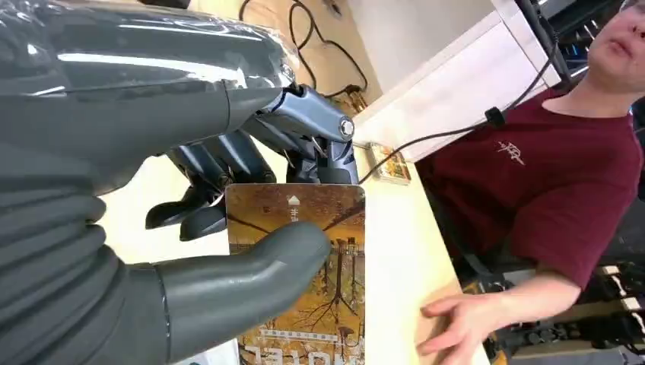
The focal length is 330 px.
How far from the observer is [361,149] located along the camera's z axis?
1.674 ft

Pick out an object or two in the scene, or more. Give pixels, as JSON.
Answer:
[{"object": "card", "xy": [335, 304]}]
